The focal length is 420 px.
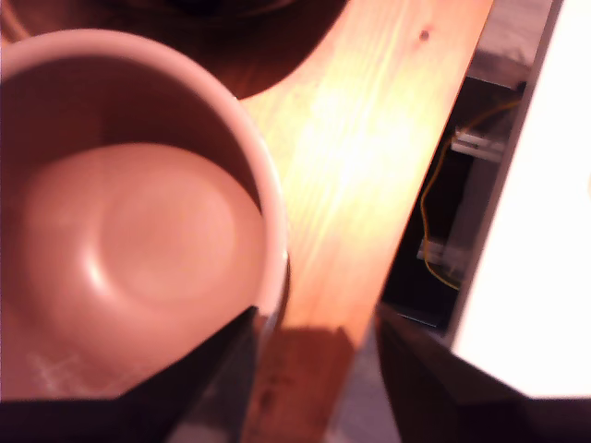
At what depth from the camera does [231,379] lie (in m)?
0.101

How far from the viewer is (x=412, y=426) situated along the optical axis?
0.099 meters

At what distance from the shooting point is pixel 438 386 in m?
0.083

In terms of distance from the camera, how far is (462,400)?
77 mm

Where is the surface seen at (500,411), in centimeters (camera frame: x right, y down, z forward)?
(2.9, 2.8, 6.1)

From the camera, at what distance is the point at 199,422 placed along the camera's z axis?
0.083 m

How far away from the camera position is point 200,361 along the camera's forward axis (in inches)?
3.74

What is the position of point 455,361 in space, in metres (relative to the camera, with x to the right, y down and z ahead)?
(0.035, 0.031, 0.093)

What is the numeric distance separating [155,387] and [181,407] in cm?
1.1

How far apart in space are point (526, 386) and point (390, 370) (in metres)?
0.215

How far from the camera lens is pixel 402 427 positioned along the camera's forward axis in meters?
0.107

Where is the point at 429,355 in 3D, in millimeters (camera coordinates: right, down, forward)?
(30, 31, 95)

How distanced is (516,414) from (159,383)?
6.6 centimetres

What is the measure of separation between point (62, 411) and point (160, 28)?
30.9 centimetres

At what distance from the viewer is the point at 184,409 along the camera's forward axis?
0.252ft

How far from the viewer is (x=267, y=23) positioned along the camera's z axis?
30.4cm

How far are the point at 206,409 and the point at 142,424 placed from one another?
26mm
